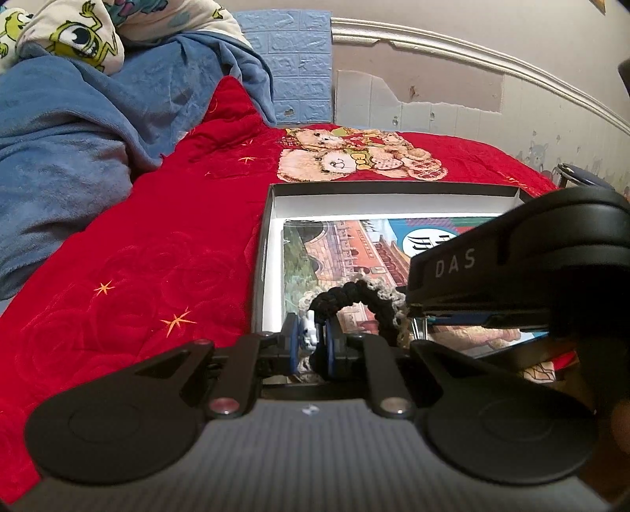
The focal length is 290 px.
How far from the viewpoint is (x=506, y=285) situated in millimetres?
66

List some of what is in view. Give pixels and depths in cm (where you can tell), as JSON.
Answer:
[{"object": "Chinese history textbook", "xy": [347, 244], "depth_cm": 25.9}, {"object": "cartoon pillow", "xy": [71, 35]}, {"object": "red quilted bedspread", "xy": [157, 256], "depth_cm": 24.1}]

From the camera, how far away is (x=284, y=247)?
0.252m

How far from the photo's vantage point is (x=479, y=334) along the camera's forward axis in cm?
16.9

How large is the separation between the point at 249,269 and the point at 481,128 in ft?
3.739

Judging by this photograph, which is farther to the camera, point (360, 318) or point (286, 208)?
point (286, 208)

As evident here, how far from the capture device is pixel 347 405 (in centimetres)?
6.0

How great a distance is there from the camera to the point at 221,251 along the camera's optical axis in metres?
0.253

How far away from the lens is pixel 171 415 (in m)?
0.052

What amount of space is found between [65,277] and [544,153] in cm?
166.9

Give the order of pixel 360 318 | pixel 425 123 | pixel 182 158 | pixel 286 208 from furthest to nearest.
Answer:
1. pixel 425 123
2. pixel 182 158
3. pixel 286 208
4. pixel 360 318

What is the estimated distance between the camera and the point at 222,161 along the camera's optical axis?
18.17 inches

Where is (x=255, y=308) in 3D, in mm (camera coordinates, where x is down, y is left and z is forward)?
(32, 30, 157)

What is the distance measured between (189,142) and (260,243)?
401 mm

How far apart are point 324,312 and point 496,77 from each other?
123.1 centimetres

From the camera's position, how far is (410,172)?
43.6 cm

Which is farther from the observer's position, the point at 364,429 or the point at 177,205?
the point at 177,205

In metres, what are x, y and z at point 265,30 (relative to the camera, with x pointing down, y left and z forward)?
(-0.677, 0.139, 0.712)
